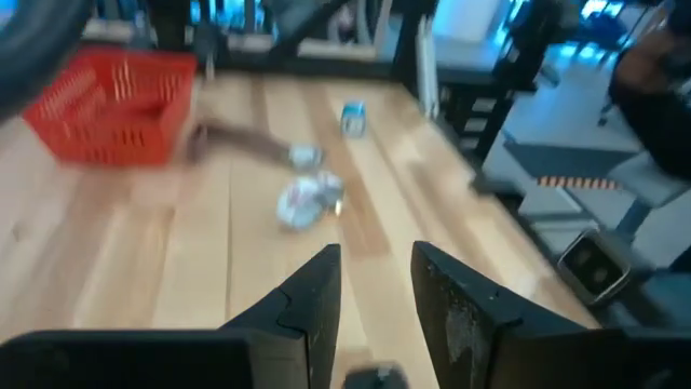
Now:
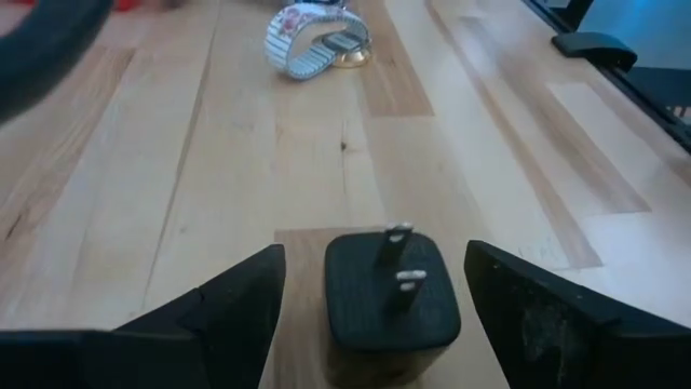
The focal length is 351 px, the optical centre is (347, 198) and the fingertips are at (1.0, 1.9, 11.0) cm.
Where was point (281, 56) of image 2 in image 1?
[288, 217]
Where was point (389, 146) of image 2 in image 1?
[365, 284]
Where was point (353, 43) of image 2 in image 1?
[334, 198]
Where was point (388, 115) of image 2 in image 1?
[362, 257]
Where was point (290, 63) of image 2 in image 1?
[294, 219]
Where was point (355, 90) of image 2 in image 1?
[338, 237]
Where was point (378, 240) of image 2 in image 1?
[372, 376]
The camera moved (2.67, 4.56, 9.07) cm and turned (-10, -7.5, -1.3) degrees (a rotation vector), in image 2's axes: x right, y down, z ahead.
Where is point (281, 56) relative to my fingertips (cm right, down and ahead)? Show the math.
In image 1: (288, 217)
Lens distortion: small
Without the rotation = (288, 217) rotated by (10, 7.5, 1.3) degrees = (335, 155)
Disparity in y = 155 - 56 = 99 px
Pixels from centre = 155 - 198 = -43 px
Depth = (focal length × move down - pixels from centre × move ahead) / disparity = (351 × 4.56 - (-43) × 9.07) / 99 = (1600.56 - (-390.01)) / 99 = 1990.57 / 99 = 20.1 cm
Right of the camera = (x - centre x) × depth / focal length = (281 - 347) × 20.1 / 351 = -3.8 cm
Down from the camera = (y - centre y) × depth / focal length = (56 - 198) × 20.1 / 351 = -8.1 cm
Offset = (right, down, depth) - fingertips = (-3.8, -8.1, 20.1) - (1.0, 1.9, 11.0) = (-4.8, -10.0, 9.1) cm
Would closing now pinch that exact spot? no
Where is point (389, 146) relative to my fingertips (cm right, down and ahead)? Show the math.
In image 1: (365, 284)
Lens distortion: small
Without the rotation = (365, 284) rotated by (10, 7.5, 1.3) degrees = (409, 223)
Disparity in y = 223 - 146 = 77 px
Pixels from centre = 223 - 198 = 25 px
Depth = (focal length × move down - pixels from centre × move ahead) / disparity = (351 × 4.56 - 25 × 9.07) / 77 = (1600.56 - 226.75) / 77 = 1373.81 / 77 = 17.8 cm
Right of the camera = (x - centre x) × depth / focal length = (389 - 347) × 17.8 / 351 = 2.1 cm
Down from the camera = (y - centre y) × depth / focal length = (146 - 198) × 17.8 / 351 = -2.6 cm
Offset = (right, down, depth) - fingertips = (2.1, -2.6, 17.8) - (1.0, 1.9, 11.0) = (1.1, -4.5, 6.8) cm
Would closing now pinch that exact spot? no
